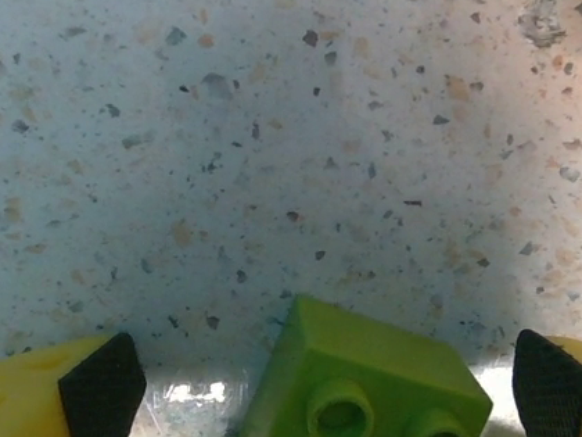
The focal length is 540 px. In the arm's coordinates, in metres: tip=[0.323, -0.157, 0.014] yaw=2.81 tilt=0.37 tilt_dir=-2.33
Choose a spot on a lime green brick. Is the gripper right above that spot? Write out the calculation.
Lime green brick: at (354, 416)
Going straight down, the gripper lands at: (325, 362)
Gap right in the picture ≈ 0.001 m
Gap up in the picture ≈ -0.001 m
Picture right, in the arm's axes = (cos(yaw), sin(yaw)) = (cos(2.81), sin(2.81)) = (-0.946, 0.326)
Picture up, in the arm's axes = (-sin(yaw), cos(yaw)) = (-0.326, -0.946)
Move = gap right × picture right + gap up × picture up = 0.001 × (-0.946, 0.326) + (-0.001) × (-0.326, -0.946) = (-0.001, 0.001) m
Target = tip + move = (0.323, -0.157) + (-0.001, 0.001) = (0.322, -0.156) m
Distance to move = √((-0.001)² + 0.001²) = 0.001 m
Lined up (within 0.02 m)? 0.001 < 0.02, so yes
